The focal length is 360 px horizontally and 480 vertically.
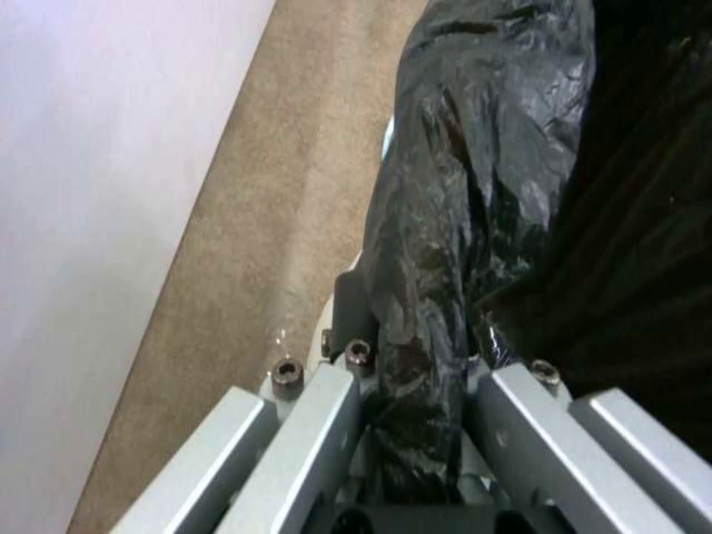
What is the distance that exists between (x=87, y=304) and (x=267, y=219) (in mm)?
262

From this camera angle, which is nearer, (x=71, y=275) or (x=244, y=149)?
(x=71, y=275)

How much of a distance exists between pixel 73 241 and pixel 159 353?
0.17 meters

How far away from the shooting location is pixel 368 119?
675 millimetres

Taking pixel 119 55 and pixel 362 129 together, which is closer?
pixel 119 55

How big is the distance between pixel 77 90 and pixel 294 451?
297 millimetres

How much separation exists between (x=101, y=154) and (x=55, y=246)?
6.8cm

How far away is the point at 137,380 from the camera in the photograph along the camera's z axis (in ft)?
1.35

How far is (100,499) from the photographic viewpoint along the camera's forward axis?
365 millimetres

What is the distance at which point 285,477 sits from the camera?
66 mm

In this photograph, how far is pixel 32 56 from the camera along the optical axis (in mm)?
222

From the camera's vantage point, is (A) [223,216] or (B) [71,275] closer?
(B) [71,275]

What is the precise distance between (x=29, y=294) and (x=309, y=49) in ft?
2.01

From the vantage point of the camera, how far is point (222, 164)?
1.866ft

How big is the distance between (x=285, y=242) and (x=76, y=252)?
0.885 feet

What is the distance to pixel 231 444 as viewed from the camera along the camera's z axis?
7.4 cm

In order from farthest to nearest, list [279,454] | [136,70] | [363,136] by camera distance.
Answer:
[363,136]
[136,70]
[279,454]

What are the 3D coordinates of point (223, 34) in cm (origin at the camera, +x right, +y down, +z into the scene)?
(-18.9, -25.1, 51.4)

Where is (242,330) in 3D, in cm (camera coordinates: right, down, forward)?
(-14.3, 5.9, 46.1)

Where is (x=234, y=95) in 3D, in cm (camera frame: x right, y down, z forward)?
(-20.2, -21.6, 60.1)

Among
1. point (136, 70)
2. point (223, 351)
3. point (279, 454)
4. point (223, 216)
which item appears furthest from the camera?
point (223, 216)

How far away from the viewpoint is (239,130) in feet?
1.99

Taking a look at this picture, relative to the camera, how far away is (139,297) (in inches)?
15.52
